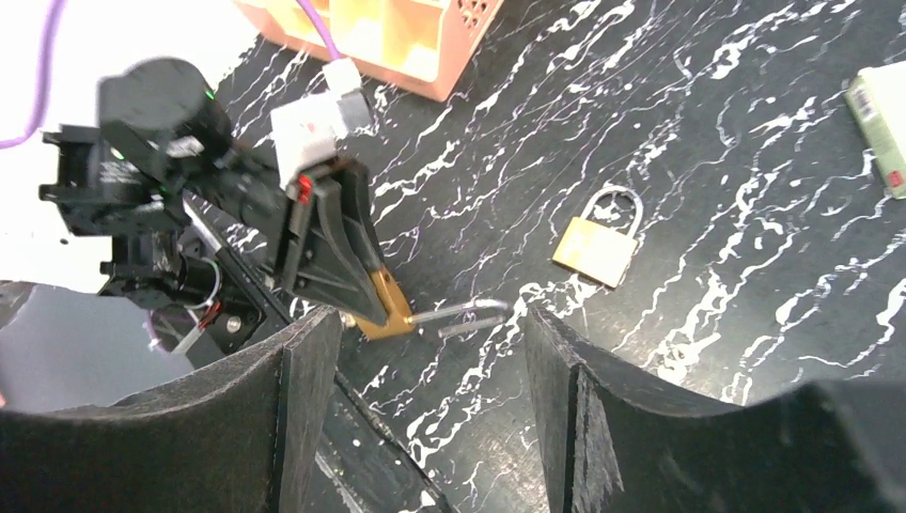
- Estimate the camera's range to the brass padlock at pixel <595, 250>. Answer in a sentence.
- The brass padlock at pixel <595, 250> is at a depth of 45.3 centimetres.
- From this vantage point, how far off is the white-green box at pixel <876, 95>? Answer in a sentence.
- The z-distance from the camera to the white-green box at pixel <876, 95> is 40.2 centimetres.
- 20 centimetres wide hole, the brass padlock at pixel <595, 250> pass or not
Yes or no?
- Yes
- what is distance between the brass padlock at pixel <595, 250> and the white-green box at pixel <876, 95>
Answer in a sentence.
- A straight line from the brass padlock at pixel <595, 250> to the white-green box at pixel <876, 95> would be 27.3 centimetres long.
